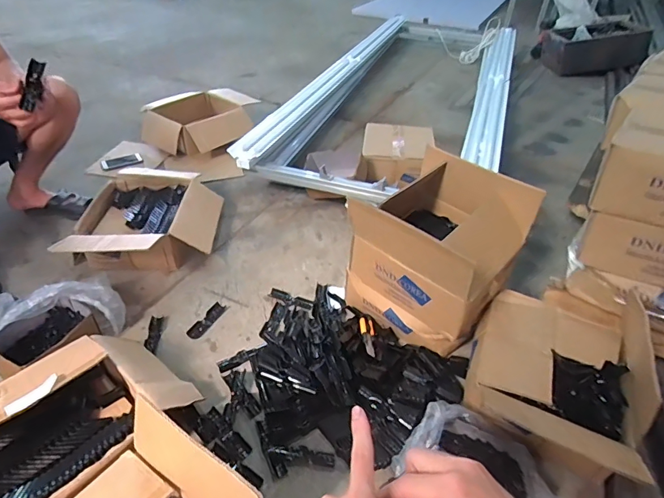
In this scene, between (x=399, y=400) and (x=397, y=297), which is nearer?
(x=399, y=400)

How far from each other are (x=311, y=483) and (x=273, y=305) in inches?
18.86

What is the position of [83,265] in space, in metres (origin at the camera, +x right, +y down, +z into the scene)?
(-0.734, 0.049, 1.262)

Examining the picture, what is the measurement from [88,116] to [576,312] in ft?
7.044

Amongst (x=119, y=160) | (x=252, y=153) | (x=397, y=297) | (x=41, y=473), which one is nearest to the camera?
(x=41, y=473)

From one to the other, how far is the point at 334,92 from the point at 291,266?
1071 millimetres

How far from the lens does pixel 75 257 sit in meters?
1.248

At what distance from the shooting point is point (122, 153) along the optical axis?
1781 millimetres

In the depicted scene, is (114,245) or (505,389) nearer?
(505,389)

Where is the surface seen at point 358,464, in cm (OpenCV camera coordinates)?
(2.2, 18.3, 37.4)

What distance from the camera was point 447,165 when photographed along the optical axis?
1.084 metres

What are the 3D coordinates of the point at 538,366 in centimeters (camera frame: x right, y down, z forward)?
(42.0, 24.1, 91.4)

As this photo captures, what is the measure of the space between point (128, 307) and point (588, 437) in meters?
1.077

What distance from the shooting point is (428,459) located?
1.276 feet

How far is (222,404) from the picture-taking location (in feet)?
3.106

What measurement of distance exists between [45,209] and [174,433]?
1.162 m

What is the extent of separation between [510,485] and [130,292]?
1023mm

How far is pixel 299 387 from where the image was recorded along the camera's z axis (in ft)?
3.098

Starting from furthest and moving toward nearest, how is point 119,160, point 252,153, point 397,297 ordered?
point 119,160 > point 252,153 > point 397,297

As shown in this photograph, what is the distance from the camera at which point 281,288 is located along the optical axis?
1234 millimetres

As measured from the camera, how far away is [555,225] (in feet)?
5.240

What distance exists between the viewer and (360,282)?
3.585 ft

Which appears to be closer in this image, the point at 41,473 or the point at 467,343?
the point at 41,473
